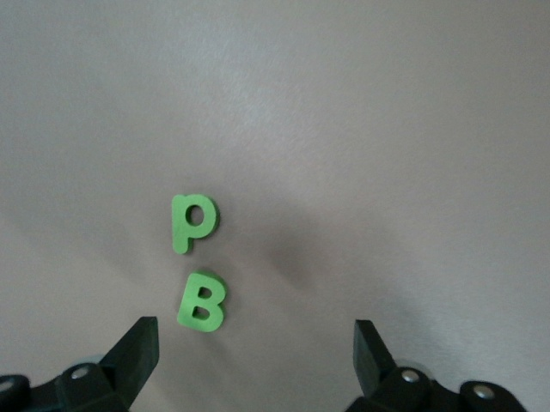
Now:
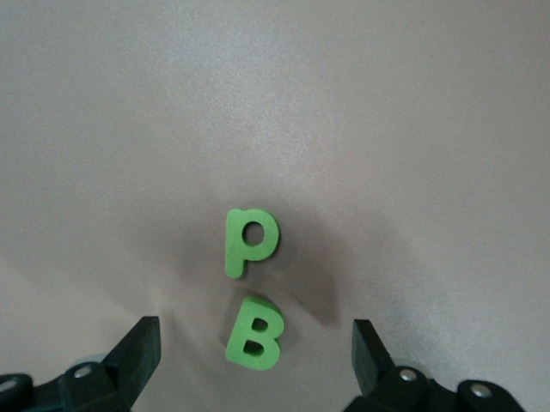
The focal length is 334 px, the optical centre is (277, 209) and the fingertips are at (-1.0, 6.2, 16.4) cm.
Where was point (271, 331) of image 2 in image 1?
[214, 298]
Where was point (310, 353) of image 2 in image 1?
[251, 316]
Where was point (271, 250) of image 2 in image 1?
[210, 229]
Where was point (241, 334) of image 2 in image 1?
[189, 301]
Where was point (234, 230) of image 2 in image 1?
[178, 212]
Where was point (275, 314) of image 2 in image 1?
[217, 283]
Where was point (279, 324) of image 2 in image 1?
[221, 291]
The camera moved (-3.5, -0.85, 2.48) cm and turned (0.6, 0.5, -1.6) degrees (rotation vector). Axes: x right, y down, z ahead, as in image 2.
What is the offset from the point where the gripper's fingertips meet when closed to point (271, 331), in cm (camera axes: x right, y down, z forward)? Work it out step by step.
Match in image 1: (214, 298)
Lens distortion: small
Without the rotation = (214, 298) rotated by (-0.6, -0.5, 1.6) degrees = (208, 300)
Disparity in x = 208 - 271 = -63 px
Pixels from centre = 208 - 277 = -69 px
Depth = (focal length * move right - pixels from centre * move ahead) / disparity = (334 * (-3.5) - (-69) * 2.48) / (-63) = (-1169 - (-171.12)) / (-63) = -997.88 / (-63) = 15.8 cm
Right of the camera = (x - centre x) * depth / focal length = (271 - 277) * 15.8 / 334 = -0.3 cm
Down from the camera = (y - centre y) * depth / focal length = (331 - 209) * 15.8 / 334 = 5.8 cm
From the fingertips = (right, down, depth) - fingertips = (-0.3, 5.8, 15.8) - (-1.0, 6.2, 16.4) = (0.7, -0.4, -0.6) cm
Between the fingers? yes
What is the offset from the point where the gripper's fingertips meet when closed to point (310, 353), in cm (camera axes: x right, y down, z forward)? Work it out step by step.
Match in image 1: (251, 316)
Lens distortion: small
Without the rotation = (251, 316) rotated by (-0.6, -0.5, 1.6) degrees = (245, 319)
Disparity in x = 245 - 310 = -65 px
Pixels from centre = 245 - 277 = -32 px
Depth = (focal length * move right - pixels from centre * move ahead) / disparity = (334 * (-3.5) - (-32) * 2.48) / (-65) = (-1169 - (-79.36)) / (-65) = -1089.64 / (-65) = 16.8 cm
Right of the camera = (x - centre x) * depth / focal length = (310 - 277) * 16.8 / 334 = 1.7 cm
Down from the camera = (y - centre y) * depth / focal length = (353 - 209) * 16.8 / 334 = 7.2 cm
From the fingertips = (right, down, depth) - fingertips = (1.7, 7.2, 16.8) - (-1.0, 6.2, 16.4) = (2.7, 1.0, 0.4) cm
Between the fingers? maybe
